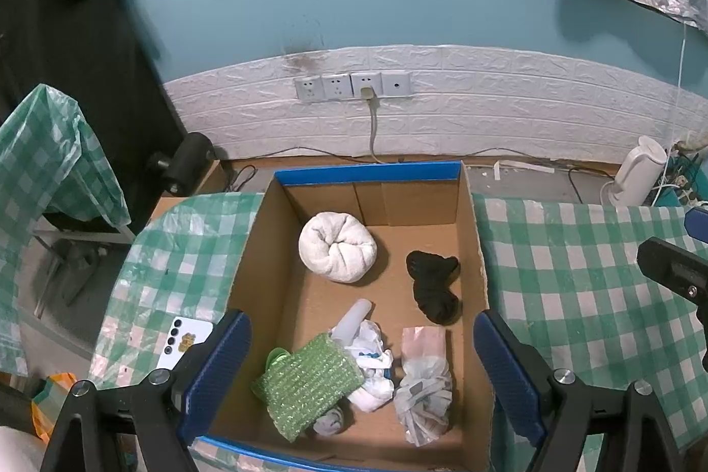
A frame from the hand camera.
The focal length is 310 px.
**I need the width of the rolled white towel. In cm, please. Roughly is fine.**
9

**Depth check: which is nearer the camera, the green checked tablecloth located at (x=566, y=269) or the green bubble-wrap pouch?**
green bubble-wrap pouch

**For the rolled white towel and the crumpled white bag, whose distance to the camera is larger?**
rolled white towel

